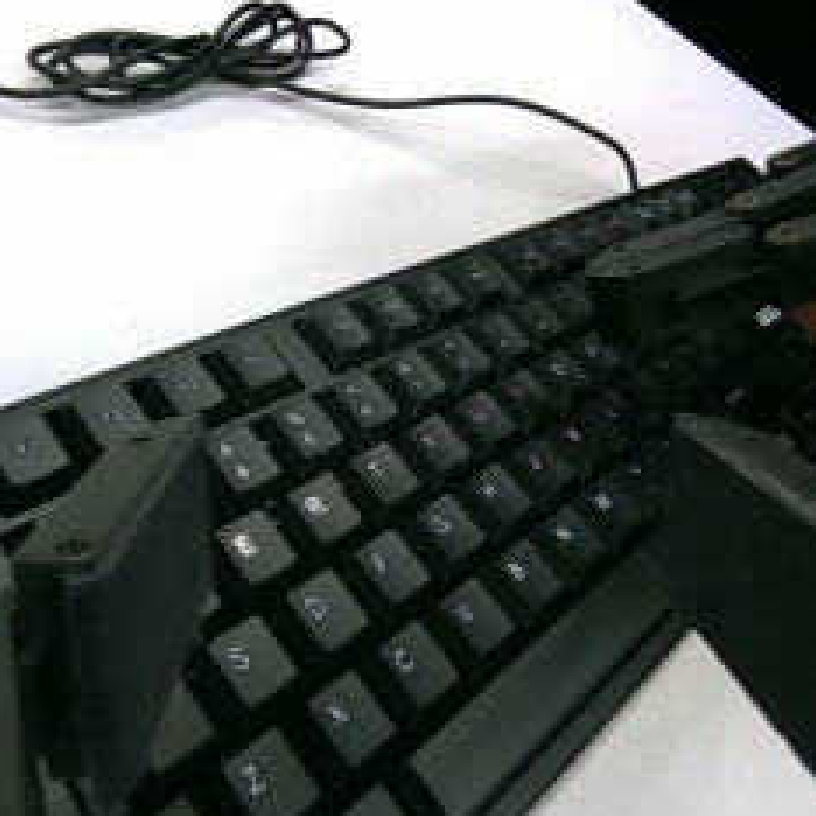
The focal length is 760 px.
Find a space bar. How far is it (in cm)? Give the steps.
Location: (492, 740)
Endpoints: (517, 662), (571, 716)
Apparent size = sqrt((571 - 517)^2 + (716 - 662)^2) = 76 px
Actual size ≈ 1.6 cm
Distance from the camera = focal length * actual size / apparent size = 760 * 1.6 / 76 = 16.0 cm
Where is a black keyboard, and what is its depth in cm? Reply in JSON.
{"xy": [443, 625], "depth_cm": 16.4}
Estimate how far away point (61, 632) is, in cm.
6.6
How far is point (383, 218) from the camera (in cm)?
28.2
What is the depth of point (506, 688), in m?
0.159
